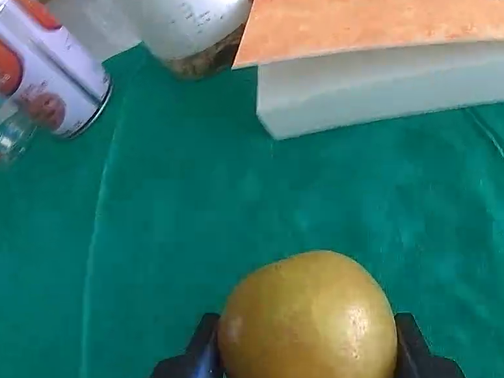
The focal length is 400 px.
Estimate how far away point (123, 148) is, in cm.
22.1
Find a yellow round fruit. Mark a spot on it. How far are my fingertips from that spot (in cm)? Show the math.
Where the fingertips would meet: at (308, 331), depth ≈ 12.9 cm
Yellow round fruit: at (307, 332), depth ≈ 8.7 cm
Forward = object depth - fingertip depth = 8.7 - 12.9 = -4.2 cm
Right of the fingertips ≈ 0.0 cm
Down from the fingertips ≈ -1.1 cm
Distance = sqrt(forward^2 + right^2 + down^2) = sqrt((-4.2)^2 + 0.0^2 + (-1.1)^2) = 4.3 cm
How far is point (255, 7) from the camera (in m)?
0.17
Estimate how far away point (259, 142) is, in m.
0.19
